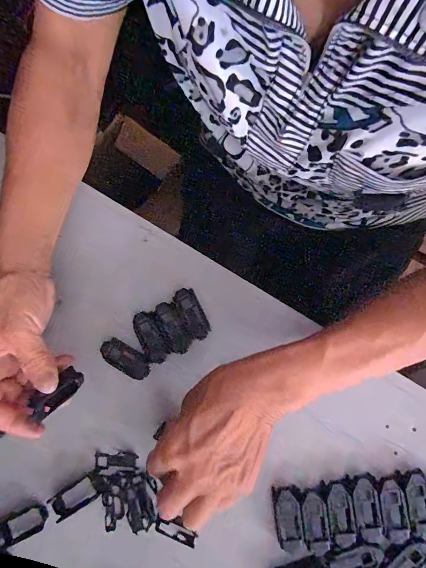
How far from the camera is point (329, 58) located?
0.20m

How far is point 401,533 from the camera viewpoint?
0.27 metres

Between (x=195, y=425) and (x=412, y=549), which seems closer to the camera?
(x=195, y=425)

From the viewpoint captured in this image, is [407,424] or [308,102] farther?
[407,424]

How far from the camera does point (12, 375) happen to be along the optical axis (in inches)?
10.56

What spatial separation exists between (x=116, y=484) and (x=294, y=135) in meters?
0.33

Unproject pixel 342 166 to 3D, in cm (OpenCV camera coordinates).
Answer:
(9.1, -8.3, 23.0)

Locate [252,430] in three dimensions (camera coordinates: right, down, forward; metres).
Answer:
(0.028, 0.104, 0.225)

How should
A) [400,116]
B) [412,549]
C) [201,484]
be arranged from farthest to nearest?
[412,549] → [201,484] → [400,116]

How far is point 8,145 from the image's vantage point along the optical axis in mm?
278

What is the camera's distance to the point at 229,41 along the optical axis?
8.30 inches

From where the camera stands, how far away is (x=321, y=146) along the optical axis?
230 mm

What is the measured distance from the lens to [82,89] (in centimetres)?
30.9

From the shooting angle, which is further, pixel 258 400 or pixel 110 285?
pixel 110 285

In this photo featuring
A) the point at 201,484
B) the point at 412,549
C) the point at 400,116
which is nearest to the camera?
the point at 400,116

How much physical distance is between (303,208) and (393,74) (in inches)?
8.19

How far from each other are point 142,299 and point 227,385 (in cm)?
13.9

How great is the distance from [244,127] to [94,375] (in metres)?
0.26

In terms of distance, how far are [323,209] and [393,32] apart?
0.761ft

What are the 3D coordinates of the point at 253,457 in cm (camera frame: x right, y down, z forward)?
(2.9, 12.3, 22.3)

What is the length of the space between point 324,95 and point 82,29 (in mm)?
233

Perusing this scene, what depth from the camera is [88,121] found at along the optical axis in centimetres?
32.2

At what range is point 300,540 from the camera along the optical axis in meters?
0.27
